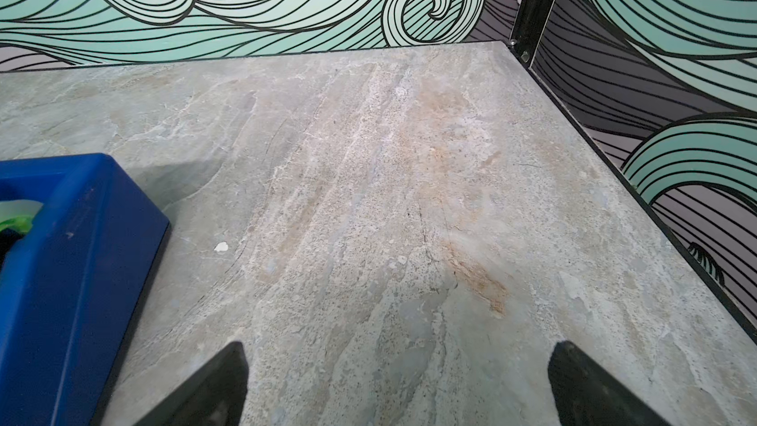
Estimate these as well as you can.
<question>The blue tape dispenser at [46, 294] sideways from the fingers: how far?</question>
<answer>left by 14.7 cm</answer>
<question>What distance is the blue tape dispenser at [46, 294] from the camera at?</question>
<answer>12.8 cm</answer>
